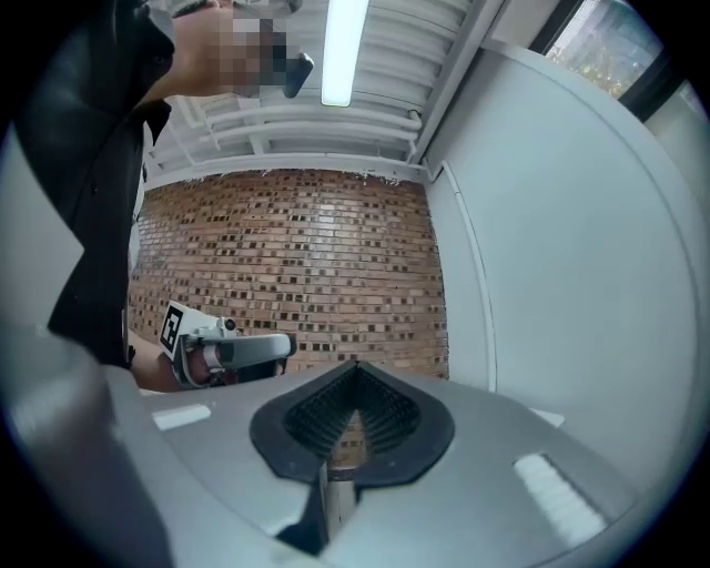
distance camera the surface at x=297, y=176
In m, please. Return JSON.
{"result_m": 1.282}

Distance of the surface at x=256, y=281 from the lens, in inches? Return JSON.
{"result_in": 39.6}

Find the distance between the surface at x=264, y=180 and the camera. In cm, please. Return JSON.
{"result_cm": 122.9}

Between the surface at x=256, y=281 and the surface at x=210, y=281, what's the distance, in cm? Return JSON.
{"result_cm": 37.6}

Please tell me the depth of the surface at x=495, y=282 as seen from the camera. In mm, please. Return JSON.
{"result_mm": 732}

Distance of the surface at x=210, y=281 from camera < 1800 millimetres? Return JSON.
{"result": true}

